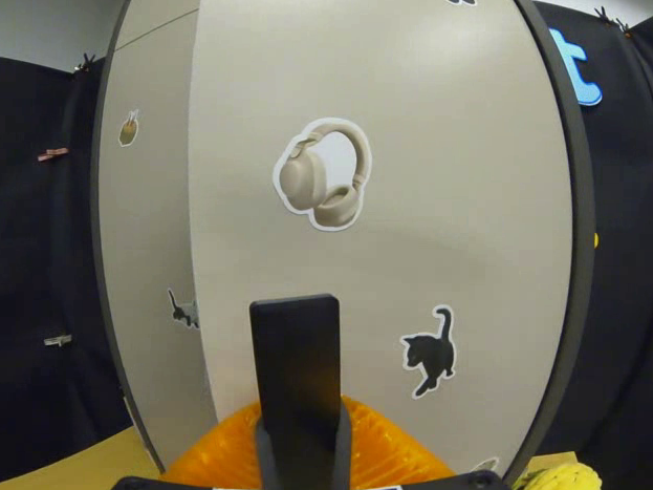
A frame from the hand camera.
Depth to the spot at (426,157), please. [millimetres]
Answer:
149 mm.
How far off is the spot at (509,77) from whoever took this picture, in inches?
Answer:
5.8 in.
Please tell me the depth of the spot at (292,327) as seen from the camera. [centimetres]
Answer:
10.7 cm.
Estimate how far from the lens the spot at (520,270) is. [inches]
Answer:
6.2 in.
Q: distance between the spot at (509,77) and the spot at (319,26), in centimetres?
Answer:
10.9 cm.
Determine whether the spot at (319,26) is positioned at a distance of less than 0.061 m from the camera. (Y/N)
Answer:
N.
